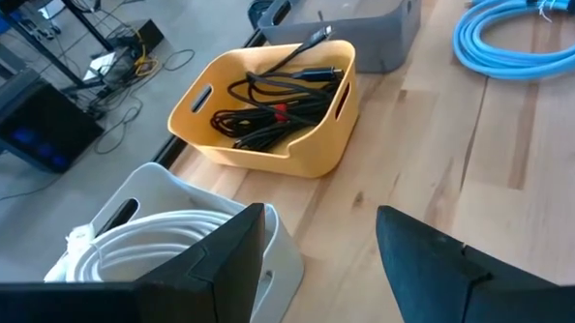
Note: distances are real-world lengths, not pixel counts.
straight-line distance pixel x=199, y=98 to pixel x=152, y=44: 146.8in
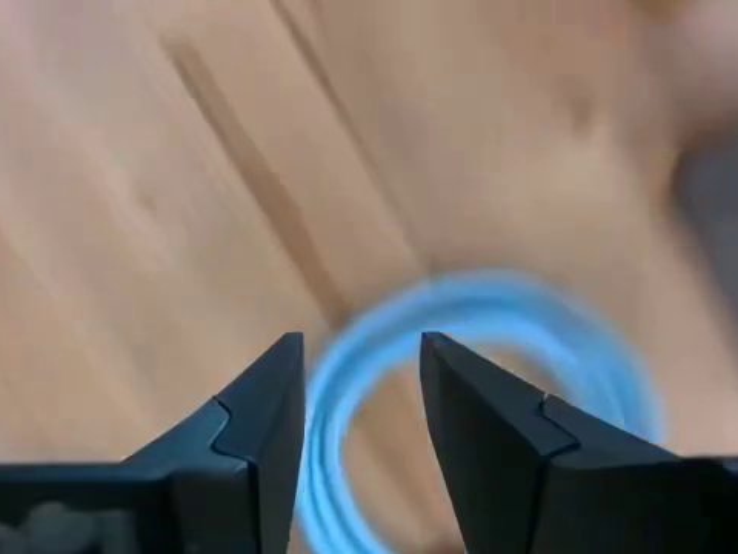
straight-line distance pixel x=186, y=122 to pixel x=664, y=296: 8.2in
